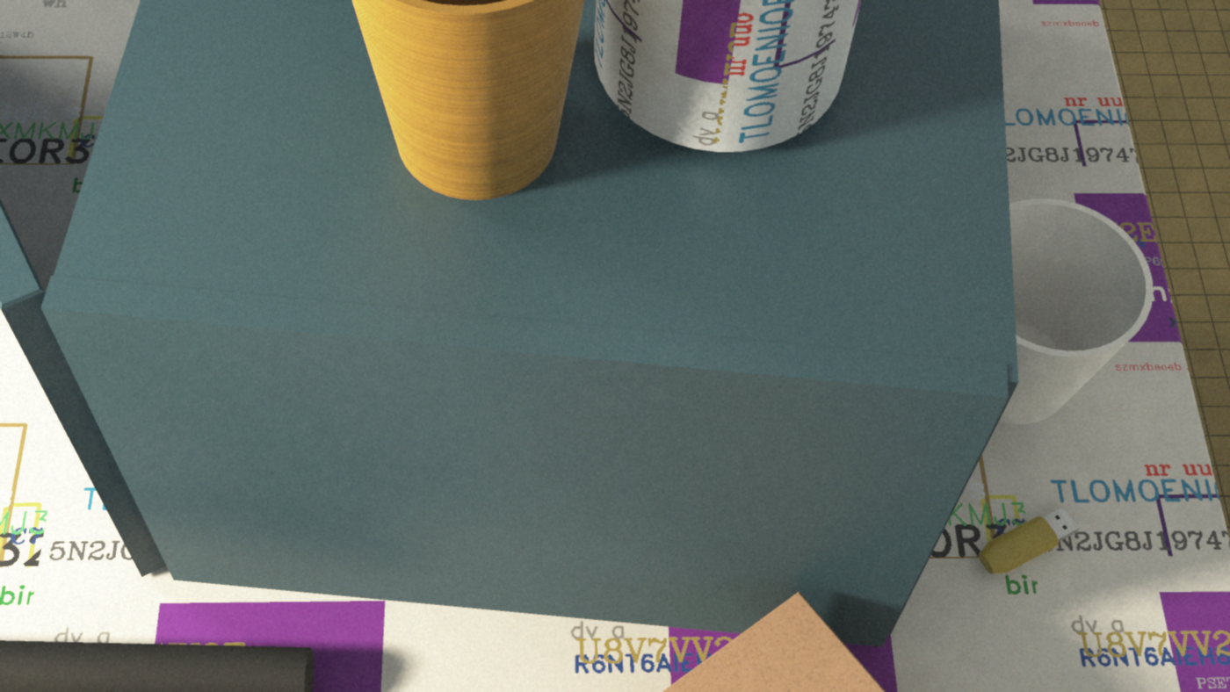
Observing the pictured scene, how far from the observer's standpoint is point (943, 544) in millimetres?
709

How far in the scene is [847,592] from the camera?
0.638 m

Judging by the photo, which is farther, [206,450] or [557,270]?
[206,450]

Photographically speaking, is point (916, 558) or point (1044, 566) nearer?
point (916, 558)

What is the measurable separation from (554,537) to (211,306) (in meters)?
0.173

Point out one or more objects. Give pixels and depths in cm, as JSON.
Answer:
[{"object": "cup", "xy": [1069, 300], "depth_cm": 74.0}]

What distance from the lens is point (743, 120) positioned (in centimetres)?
52.5

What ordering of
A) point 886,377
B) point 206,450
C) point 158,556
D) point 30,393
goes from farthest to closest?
point 30,393, point 158,556, point 206,450, point 886,377

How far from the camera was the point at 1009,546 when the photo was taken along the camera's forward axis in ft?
2.294

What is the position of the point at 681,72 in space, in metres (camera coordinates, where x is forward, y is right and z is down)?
(0.509, 0.021, -0.085)

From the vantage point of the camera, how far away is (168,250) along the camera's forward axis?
517 millimetres

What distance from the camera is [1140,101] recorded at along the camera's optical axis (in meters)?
1.649

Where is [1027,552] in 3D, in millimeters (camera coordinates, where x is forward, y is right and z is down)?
(699, 177, 89)

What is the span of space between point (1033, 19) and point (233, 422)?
0.512 meters

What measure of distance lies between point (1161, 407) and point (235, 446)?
422mm

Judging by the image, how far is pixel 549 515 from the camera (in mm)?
601

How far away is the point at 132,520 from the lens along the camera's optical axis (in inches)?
25.31

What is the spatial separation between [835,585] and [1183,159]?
3.688 feet
